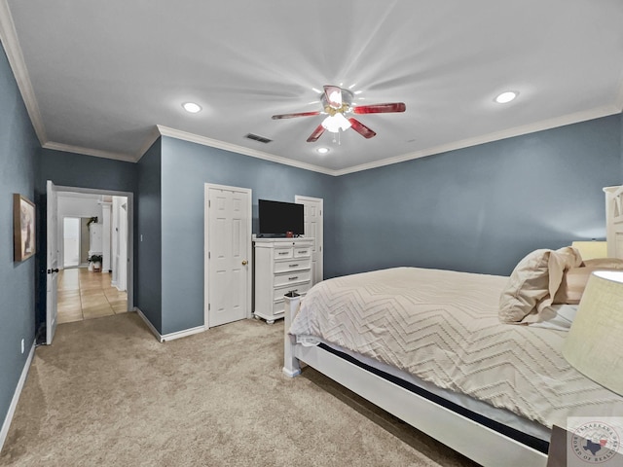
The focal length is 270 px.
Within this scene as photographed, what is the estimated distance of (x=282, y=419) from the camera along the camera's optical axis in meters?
1.83

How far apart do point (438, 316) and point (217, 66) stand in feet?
7.64

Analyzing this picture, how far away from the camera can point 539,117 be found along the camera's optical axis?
2908 mm

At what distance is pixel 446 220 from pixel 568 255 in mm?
2552

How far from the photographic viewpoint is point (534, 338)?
118 cm

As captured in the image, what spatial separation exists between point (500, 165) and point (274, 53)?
3094 millimetres

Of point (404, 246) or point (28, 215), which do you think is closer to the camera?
point (28, 215)

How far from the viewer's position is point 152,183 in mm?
3586

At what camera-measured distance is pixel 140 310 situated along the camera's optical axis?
4.16 m

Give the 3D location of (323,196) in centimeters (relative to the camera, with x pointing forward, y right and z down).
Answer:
(527, 24, -74)

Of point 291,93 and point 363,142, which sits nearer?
point 291,93

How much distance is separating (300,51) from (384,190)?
3120mm

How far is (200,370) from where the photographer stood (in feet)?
8.25

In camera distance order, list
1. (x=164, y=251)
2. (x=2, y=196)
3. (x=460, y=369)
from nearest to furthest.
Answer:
(x=460, y=369)
(x=2, y=196)
(x=164, y=251)

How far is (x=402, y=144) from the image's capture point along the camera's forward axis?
3.81 m

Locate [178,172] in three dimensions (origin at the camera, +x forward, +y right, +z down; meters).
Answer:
(3.33, -1.67, -0.76)

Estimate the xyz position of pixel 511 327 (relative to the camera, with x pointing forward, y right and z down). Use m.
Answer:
(1.28, 0.96, 0.45)

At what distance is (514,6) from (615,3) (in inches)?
21.6

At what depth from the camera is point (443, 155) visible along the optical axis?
3.91 m

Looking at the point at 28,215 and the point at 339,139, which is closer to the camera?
the point at 28,215

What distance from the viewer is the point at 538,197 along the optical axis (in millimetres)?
3115

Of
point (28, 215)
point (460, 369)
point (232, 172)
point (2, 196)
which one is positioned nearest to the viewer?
point (460, 369)

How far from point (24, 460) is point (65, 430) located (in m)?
0.23
